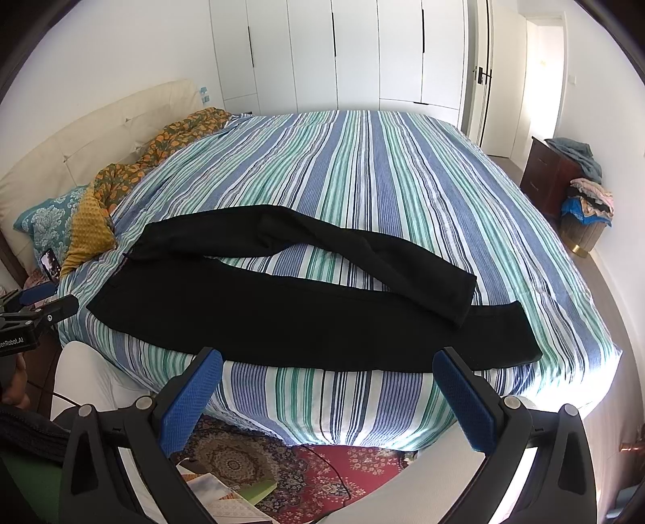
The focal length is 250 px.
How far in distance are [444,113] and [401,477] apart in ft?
8.450

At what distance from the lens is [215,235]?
1.812 feet

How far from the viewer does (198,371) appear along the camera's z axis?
8.4cm

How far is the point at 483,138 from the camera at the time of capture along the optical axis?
2012 millimetres

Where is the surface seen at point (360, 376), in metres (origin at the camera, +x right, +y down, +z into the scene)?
(0.044, 0.128, 0.297)

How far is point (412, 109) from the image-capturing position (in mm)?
1816

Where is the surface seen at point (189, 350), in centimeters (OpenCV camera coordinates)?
(-21.5, 11.5, 33.5)

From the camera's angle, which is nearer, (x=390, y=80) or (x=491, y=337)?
(x=491, y=337)

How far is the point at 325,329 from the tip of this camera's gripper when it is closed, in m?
0.228

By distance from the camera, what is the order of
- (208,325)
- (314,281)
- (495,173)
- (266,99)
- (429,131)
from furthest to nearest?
(266,99)
(429,131)
(495,173)
(314,281)
(208,325)

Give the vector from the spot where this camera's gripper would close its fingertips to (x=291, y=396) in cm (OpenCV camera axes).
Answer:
(-4.8, 12.4, 17.4)

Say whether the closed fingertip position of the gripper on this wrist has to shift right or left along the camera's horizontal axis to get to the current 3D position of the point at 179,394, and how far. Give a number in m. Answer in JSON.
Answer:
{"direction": "left", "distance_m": 0.053}

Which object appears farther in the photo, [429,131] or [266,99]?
[266,99]

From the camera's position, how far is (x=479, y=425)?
0.202ft

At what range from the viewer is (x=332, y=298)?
15.76 inches

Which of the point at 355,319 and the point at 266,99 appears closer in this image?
the point at 355,319

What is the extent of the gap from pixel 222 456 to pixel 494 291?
0.875m

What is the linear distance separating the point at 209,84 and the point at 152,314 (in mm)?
2395

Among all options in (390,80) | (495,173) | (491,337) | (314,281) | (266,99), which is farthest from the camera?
(266,99)

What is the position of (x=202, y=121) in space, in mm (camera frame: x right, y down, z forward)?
(-784, -988, 1202)

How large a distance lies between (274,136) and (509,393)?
134.5 centimetres

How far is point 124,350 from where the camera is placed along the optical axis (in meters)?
0.356

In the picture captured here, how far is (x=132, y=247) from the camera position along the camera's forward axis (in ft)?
1.861

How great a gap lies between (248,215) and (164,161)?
71.6cm

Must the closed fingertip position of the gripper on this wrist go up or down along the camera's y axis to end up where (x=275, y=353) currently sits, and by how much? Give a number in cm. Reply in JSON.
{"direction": "down", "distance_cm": 7.0}

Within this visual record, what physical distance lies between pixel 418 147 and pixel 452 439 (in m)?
1.015

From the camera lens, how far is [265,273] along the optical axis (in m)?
0.463
